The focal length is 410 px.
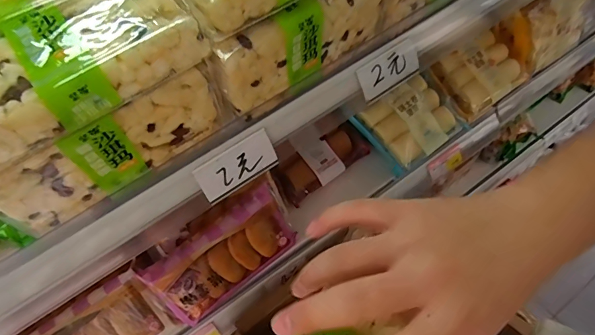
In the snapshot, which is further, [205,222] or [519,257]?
[205,222]

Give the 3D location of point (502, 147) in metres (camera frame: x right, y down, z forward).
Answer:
(0.519, -0.051, 1.041)

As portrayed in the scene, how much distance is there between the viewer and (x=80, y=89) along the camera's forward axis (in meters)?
0.224

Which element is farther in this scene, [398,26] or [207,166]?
[398,26]

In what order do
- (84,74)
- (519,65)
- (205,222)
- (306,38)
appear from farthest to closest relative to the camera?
(519,65)
(205,222)
(306,38)
(84,74)

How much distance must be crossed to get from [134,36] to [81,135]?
0.066 meters

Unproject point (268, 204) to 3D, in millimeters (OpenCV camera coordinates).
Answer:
(-39, 50, 551)

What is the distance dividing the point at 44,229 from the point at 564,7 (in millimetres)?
787

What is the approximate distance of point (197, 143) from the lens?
12.58 inches

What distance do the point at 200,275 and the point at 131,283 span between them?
82 millimetres

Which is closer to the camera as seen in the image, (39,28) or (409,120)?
(39,28)

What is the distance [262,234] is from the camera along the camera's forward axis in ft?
1.824

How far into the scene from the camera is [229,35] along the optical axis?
0.917ft

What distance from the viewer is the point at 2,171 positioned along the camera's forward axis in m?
0.229

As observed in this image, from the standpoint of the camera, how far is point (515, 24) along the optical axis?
2.187 ft

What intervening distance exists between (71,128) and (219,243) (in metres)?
0.312

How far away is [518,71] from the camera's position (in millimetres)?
699

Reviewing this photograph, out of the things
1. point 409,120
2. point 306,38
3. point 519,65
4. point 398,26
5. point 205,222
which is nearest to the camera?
point 306,38

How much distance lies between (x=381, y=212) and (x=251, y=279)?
35.7 centimetres

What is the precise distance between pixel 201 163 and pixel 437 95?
462 mm

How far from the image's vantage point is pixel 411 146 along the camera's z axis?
628mm

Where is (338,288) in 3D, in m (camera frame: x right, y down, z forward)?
(0.023, 0.067, 0.229)

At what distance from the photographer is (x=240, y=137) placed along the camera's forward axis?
0.337m
